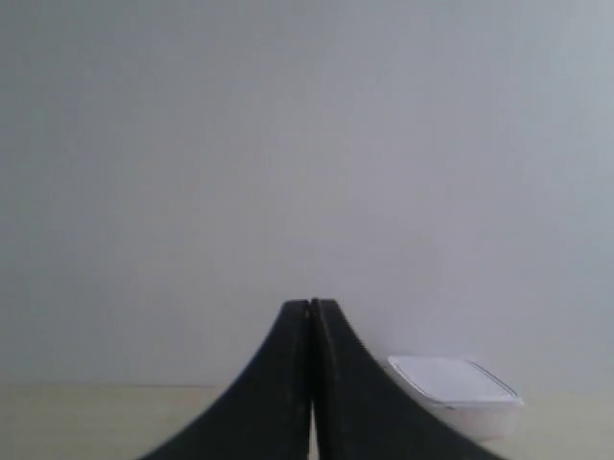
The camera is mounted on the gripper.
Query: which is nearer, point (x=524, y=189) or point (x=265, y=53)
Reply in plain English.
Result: Of the two, point (x=524, y=189) and point (x=265, y=53), the one nearest the camera is point (x=265, y=53).
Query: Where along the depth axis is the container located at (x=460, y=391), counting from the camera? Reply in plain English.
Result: The container located at (x=460, y=391) is at a depth of 707 millimetres.
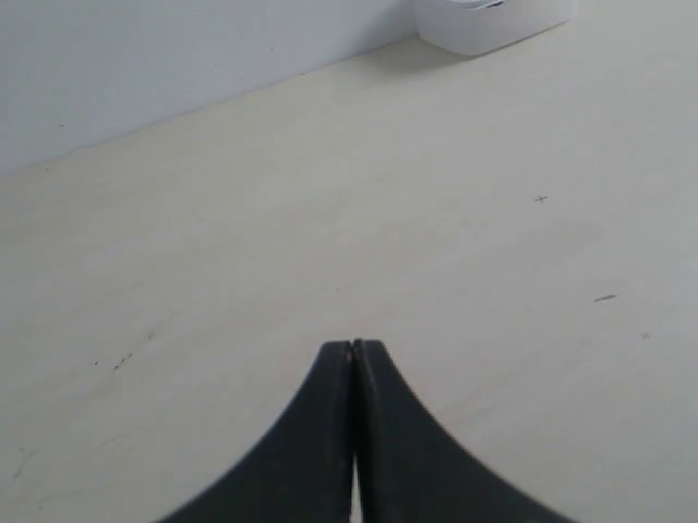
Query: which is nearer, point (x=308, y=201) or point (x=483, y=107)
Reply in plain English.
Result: Of the two, point (x=308, y=201) and point (x=483, y=107), the one nearest the camera is point (x=308, y=201).
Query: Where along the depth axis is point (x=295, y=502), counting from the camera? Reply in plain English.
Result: Point (x=295, y=502) is at a depth of 61 millimetres.
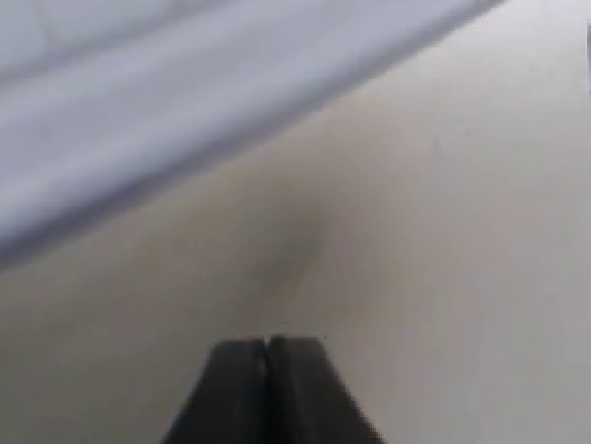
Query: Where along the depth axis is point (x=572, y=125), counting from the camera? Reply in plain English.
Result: Point (x=572, y=125) is at a depth of 228 millimetres.
